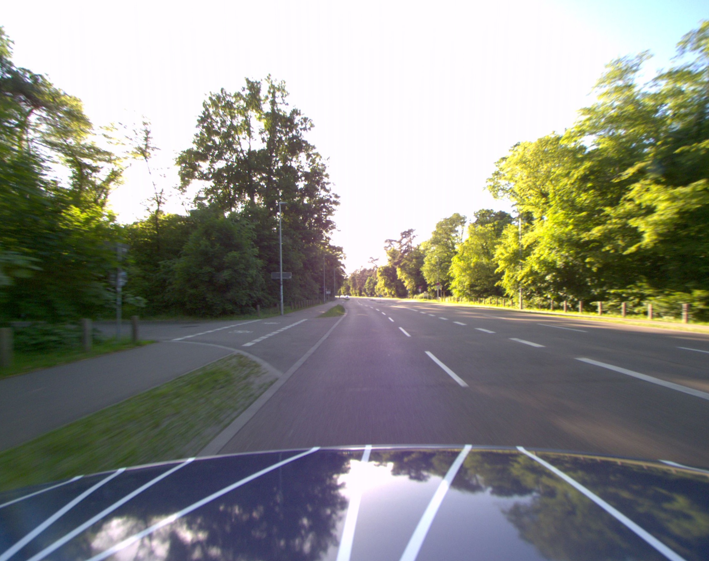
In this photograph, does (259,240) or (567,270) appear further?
(259,240)

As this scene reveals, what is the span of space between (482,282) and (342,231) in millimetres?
20326

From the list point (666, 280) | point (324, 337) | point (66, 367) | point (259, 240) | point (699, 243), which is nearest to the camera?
point (66, 367)

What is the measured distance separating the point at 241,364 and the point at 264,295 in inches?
651

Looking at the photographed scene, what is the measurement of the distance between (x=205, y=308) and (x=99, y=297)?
10685 millimetres

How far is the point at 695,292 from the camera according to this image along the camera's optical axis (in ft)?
41.9

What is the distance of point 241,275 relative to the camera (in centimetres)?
2106

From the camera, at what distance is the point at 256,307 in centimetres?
2383

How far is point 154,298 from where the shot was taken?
64.8 feet

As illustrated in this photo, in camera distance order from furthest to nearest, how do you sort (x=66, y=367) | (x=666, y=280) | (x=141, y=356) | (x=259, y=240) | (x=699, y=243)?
(x=259, y=240) → (x=666, y=280) → (x=699, y=243) → (x=141, y=356) → (x=66, y=367)

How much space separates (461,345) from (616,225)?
13.8 m

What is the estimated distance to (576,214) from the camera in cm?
1868

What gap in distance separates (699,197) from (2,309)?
2434 cm

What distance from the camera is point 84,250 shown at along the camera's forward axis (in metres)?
9.26

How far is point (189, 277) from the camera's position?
18210mm

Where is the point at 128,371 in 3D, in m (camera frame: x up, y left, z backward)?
(-2.01, 4.93, -6.61)

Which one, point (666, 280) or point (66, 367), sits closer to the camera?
point (66, 367)

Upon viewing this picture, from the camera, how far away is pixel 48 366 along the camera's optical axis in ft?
22.3

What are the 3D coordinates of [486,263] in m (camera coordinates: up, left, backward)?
(2.07, -16.52, -36.26)

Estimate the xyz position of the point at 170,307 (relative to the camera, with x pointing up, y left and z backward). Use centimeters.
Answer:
(-213, 1410, -2334)

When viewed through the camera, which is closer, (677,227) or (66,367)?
(66,367)

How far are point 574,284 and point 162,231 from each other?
3163cm

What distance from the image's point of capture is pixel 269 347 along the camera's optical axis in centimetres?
935
